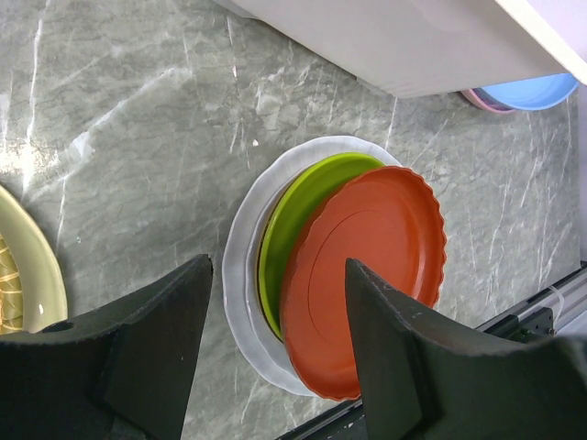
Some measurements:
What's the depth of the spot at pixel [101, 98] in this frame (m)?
0.229 meters.
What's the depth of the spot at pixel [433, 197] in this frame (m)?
0.285 meters.
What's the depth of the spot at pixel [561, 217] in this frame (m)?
0.572 meters.
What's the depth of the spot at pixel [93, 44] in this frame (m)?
0.225 meters.
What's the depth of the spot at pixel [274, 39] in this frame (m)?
0.291 meters.
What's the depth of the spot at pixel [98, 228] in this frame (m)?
0.233 meters.
